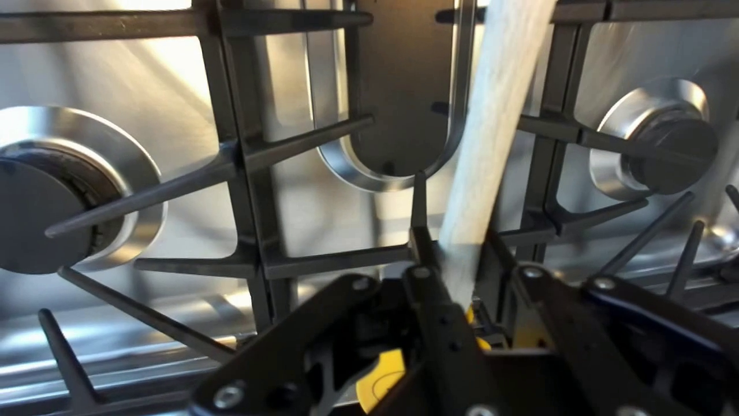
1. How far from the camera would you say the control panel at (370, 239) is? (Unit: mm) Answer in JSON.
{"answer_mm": null}
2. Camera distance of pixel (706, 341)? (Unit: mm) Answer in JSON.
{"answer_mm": 96}
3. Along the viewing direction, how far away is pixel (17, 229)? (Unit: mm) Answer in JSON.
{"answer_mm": 264}
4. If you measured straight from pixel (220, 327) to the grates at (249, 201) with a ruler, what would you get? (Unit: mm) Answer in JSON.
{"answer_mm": 150}
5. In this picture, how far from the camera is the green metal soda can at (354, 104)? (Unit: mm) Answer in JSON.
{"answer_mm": null}
